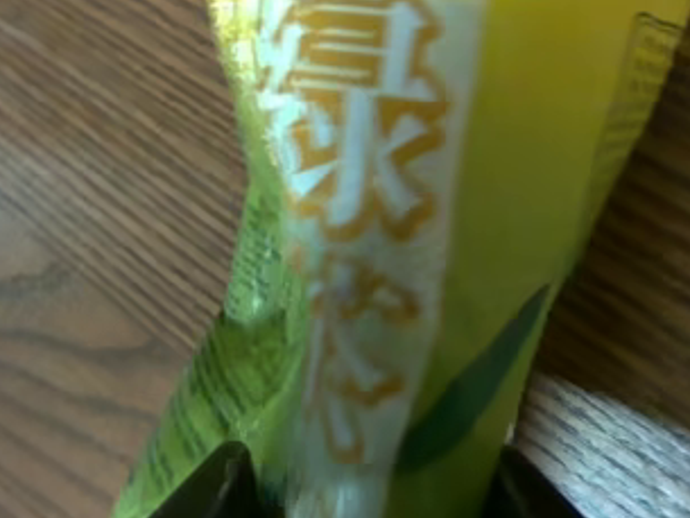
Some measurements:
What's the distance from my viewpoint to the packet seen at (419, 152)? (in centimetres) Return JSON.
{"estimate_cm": 7.8}
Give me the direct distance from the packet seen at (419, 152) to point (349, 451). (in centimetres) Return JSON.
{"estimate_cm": 3.3}
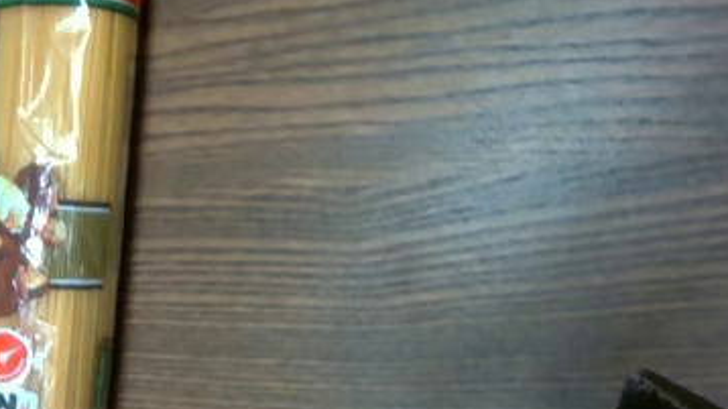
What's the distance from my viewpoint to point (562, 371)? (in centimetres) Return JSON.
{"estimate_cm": 21.6}
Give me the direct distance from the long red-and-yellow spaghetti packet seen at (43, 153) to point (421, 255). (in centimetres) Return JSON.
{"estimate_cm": 14.1}
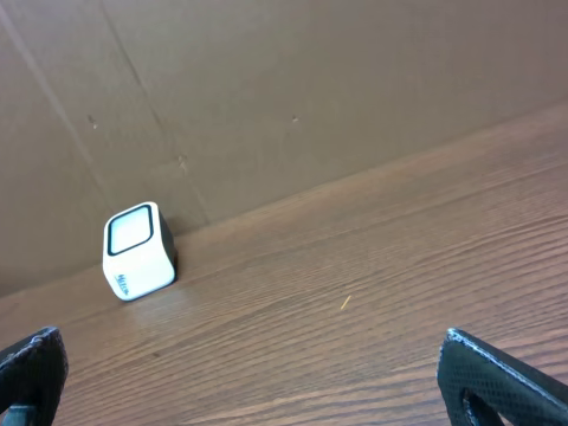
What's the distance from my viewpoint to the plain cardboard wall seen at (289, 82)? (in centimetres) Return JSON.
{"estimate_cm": 56.6}
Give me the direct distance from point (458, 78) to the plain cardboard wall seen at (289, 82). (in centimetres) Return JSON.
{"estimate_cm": 24.4}
